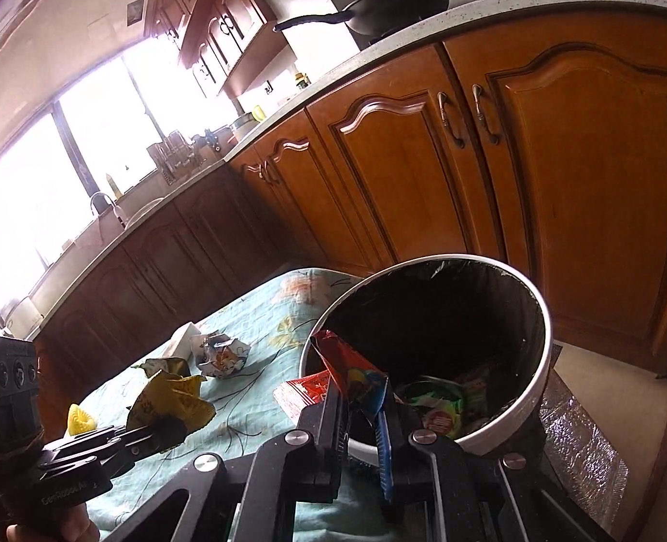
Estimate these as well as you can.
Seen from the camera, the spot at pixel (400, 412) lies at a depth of 3.4 inches.
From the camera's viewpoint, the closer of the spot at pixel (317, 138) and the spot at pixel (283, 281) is the spot at pixel (283, 281).
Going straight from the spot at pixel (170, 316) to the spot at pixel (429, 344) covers 58.4 inches.
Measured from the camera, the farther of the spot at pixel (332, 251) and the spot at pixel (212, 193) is the spot at pixel (212, 193).
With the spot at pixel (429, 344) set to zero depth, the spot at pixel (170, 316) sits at 43.7 inches.
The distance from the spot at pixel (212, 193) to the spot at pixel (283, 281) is 46.6 inches.
